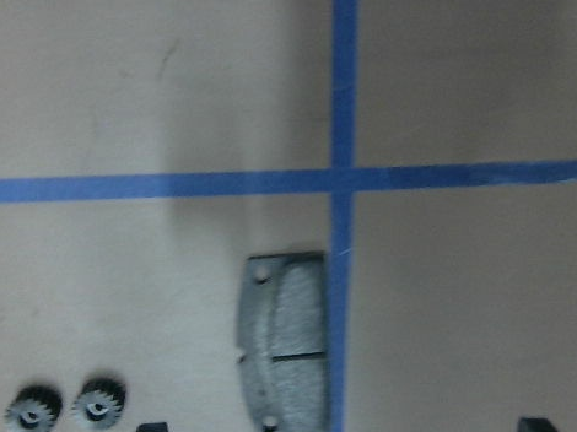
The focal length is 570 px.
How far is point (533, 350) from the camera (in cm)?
27.1
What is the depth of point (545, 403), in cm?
28.0
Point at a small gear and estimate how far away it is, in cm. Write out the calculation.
Pixel: (31, 415)
Edges: (12, 402), (54, 423)
Size in the image = √((54 - 12)² + (423 - 402)²) = 47 px
Physical size ≈ 2.1 cm
Distance from the camera = focal length × physical size / size in the image = 570 × 2.1 / 47 = 25.5 cm
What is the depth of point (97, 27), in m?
0.220
